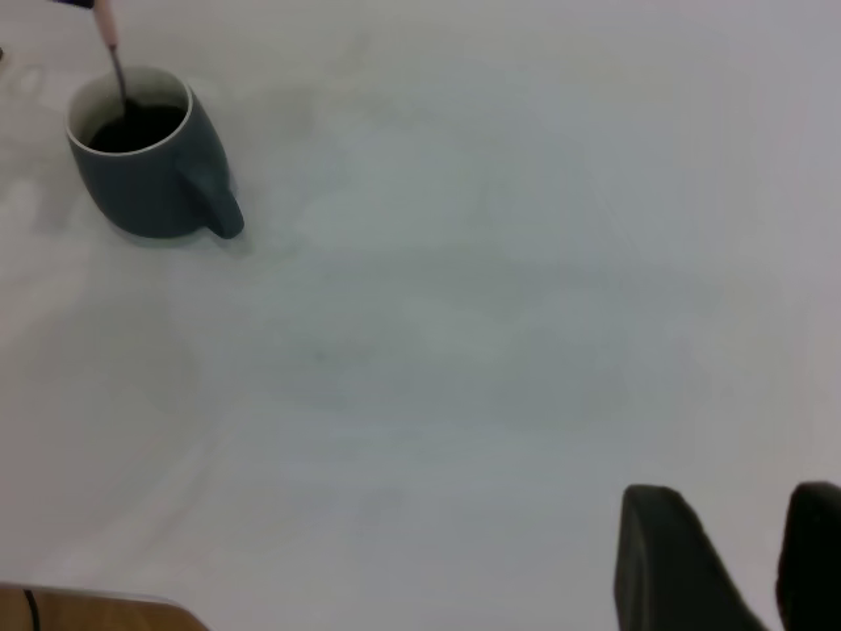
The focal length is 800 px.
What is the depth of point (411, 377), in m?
0.523
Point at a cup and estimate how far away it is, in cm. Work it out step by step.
Location: (145, 191)
Edges: (87, 187), (218, 138)
Span in the image = √((218 − 87)² + (187 − 138)²) = 140 px
Actual span ≈ 9.1 cm
Distance = focal length × actual span / span in the image = 800 × 9.1 / 140 = 52.0 cm
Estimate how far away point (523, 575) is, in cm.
46.2
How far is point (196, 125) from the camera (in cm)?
51.3
